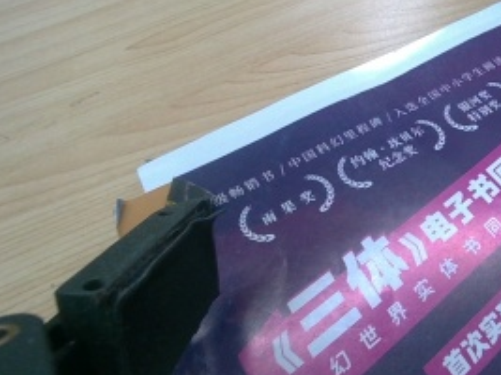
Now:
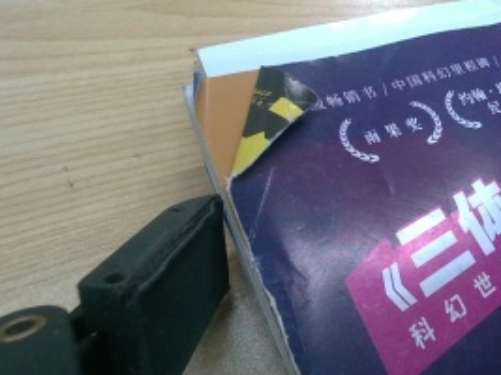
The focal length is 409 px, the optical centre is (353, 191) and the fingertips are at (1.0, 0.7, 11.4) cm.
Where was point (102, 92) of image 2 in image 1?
[79, 214]
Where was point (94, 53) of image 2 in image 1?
[72, 182]
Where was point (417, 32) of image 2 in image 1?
[313, 108]
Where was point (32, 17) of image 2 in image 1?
[27, 163]
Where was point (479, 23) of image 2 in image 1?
[374, 84]
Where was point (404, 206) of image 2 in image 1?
[296, 276]
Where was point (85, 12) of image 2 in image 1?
[64, 148]
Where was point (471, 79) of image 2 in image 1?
[364, 141]
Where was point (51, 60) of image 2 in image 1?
[41, 196]
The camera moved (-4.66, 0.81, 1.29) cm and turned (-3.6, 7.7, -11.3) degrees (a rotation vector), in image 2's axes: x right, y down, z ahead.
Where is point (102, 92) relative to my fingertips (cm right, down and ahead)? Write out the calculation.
Same point in image 1: (79, 214)
Lens distortion: small
With the camera's turn undone = (79, 214) rotated by (3.6, -7.7, 11.3) degrees = (-6, 123)
Shift in x = -6 - 102 = -108 px
Pixels from centre = -6 - 353 = -359 px
Depth = (focal length * move right - pixels from centre * move ahead) / shift = (409 * (-4.66) - (-359) * 1.29) / (-108) = (-1905.94 - (-463.11)) / (-108) = -1442.83 / (-108) = 13.4 cm
Right of the camera = (x - centre x) * depth / focal length = (102 - 353) * 13.4 / 409 = -8.2 cm
Down from the camera = (y - centre y) * depth / focal length = (92 - 191) * 13.4 / 409 = -3.2 cm
Offset = (right, down, depth) - fingertips = (-8.2, -3.2, 13.4) - (1.0, 0.7, 11.4) = (-9.2, -3.9, 2.0) cm
Would closing now pinch that exact spot? no
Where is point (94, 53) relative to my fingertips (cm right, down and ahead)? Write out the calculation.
Same point in image 1: (72, 182)
Lens distortion: small
With the camera's turn undone = (72, 182) rotated by (3.6, -7.7, 11.3) degrees = (-9, 86)
Shift in x = -9 - 94 = -103 px
Pixels from centre = -9 - 353 = -362 px
Depth = (focal length * move right - pixels from centre * move ahead) / shift = (409 * (-4.66) - (-362) * 1.29) / (-103) = (-1905.94 - (-466.98)) / (-103) = -1438.96 / (-103) = 14.0 cm
Right of the camera ~ -9.0 cm
Down from the camera ~ -4.8 cm
Offset = (right, down, depth) - fingertips = (-9.0, -4.8, 14.0) - (1.0, 0.7, 11.4) = (-10.0, -5.5, 2.6) cm
Would closing now pinch that exact spot? no
